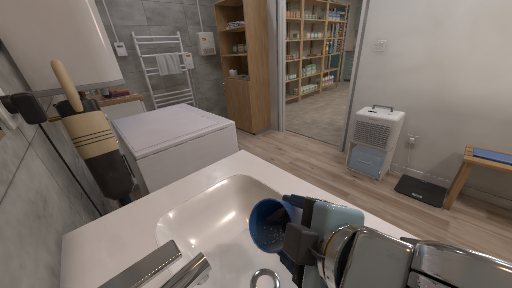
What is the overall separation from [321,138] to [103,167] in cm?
239.8

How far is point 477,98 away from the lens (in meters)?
1.276

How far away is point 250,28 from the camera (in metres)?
2.161

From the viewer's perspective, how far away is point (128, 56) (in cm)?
224.8

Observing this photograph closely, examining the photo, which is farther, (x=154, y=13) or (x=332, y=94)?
(x=332, y=94)

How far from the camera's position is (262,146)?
96.61 inches

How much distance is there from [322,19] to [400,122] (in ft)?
12.466

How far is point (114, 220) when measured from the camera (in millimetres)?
400

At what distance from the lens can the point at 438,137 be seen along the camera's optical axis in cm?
149.8

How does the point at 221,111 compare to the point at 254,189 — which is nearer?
the point at 254,189

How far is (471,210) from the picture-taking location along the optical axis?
1.355 meters

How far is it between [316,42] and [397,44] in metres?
3.628

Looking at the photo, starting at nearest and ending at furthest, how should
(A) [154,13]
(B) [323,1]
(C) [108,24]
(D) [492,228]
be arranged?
(D) [492,228], (C) [108,24], (A) [154,13], (B) [323,1]

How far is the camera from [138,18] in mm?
2206

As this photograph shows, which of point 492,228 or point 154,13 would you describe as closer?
point 492,228

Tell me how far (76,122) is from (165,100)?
92.10 inches

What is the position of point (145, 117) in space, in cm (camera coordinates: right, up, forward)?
(-63.1, 15.1, 106.2)

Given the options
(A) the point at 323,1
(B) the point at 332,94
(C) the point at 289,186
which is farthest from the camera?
(B) the point at 332,94

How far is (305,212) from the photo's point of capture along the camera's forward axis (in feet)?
0.742

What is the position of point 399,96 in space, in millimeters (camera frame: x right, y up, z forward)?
(1226, 406, 1591)

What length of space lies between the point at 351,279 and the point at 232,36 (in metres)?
3.040

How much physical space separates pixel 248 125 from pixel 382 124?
5.450ft

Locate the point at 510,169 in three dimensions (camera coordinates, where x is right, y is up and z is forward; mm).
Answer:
(1467, -147, 1073)
